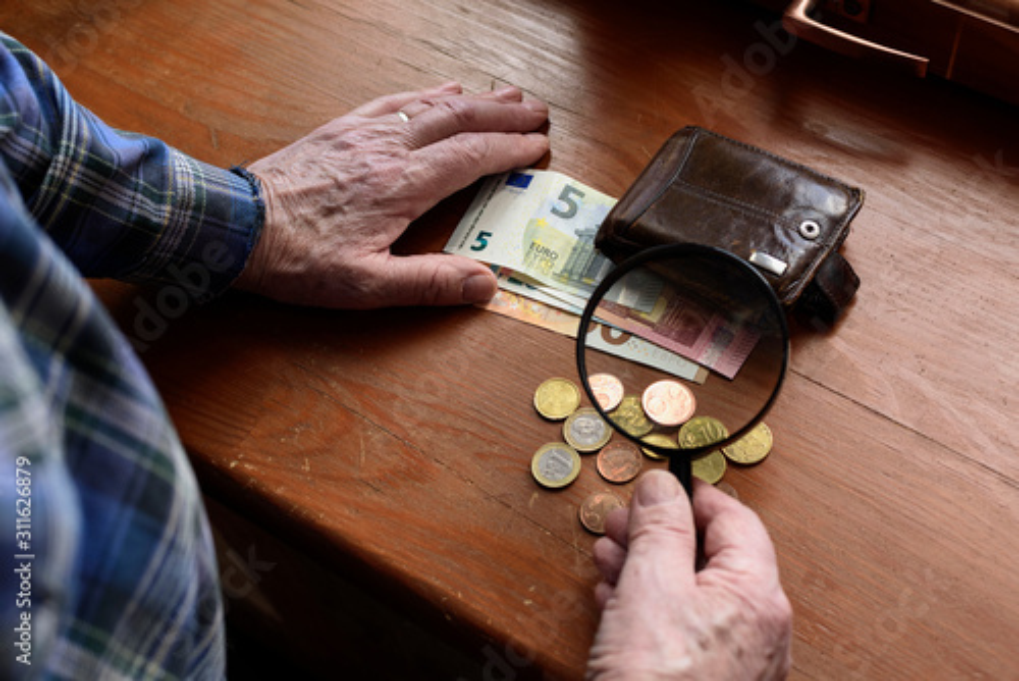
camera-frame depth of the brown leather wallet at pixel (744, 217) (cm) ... 58.9
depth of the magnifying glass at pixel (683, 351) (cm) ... 57.7
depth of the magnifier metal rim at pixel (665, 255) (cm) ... 56.0
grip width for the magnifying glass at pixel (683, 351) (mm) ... 91
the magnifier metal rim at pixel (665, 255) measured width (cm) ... 9.0
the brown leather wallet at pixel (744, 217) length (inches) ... 4.3
